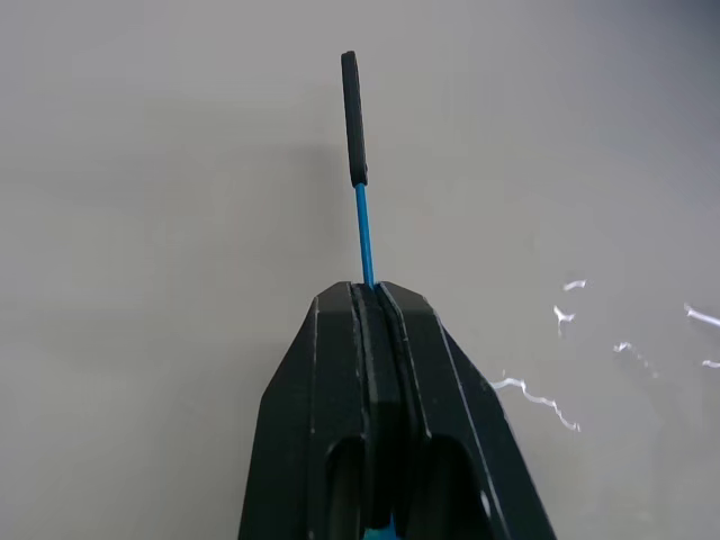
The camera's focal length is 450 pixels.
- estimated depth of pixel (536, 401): 11.5 cm.
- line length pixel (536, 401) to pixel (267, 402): 8.1 cm.
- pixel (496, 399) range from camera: 6.2 cm.
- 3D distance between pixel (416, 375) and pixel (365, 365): 0.8 cm.
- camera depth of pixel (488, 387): 6.3 cm.
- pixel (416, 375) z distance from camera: 6.3 cm.
